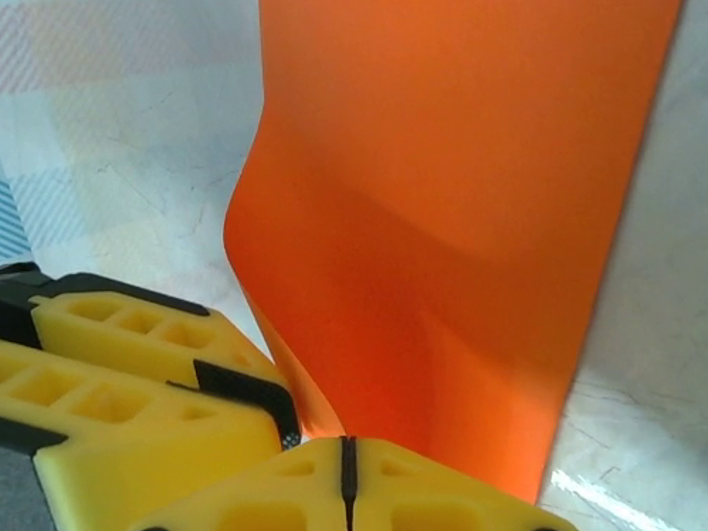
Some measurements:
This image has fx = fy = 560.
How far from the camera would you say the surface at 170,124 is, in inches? 7.7 inches
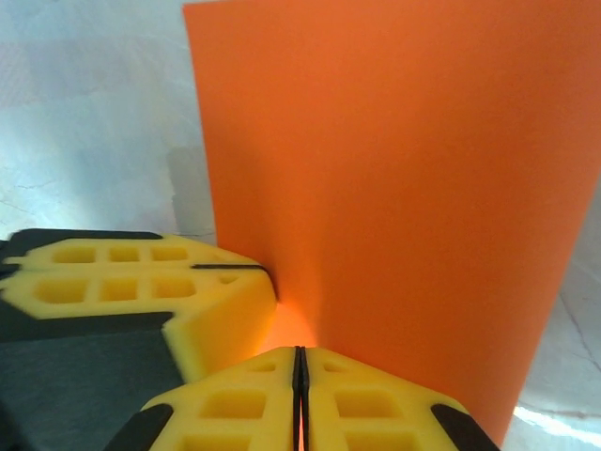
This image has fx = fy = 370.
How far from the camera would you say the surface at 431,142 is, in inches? 2.7 inches
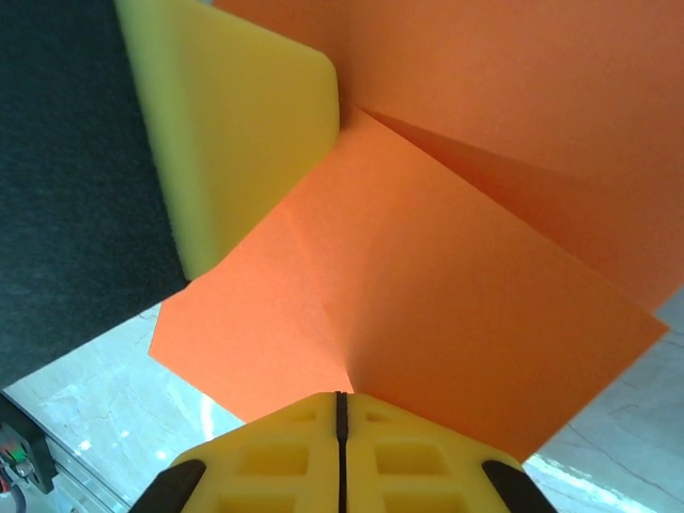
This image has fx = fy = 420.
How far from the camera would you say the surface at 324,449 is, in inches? 2.6 inches
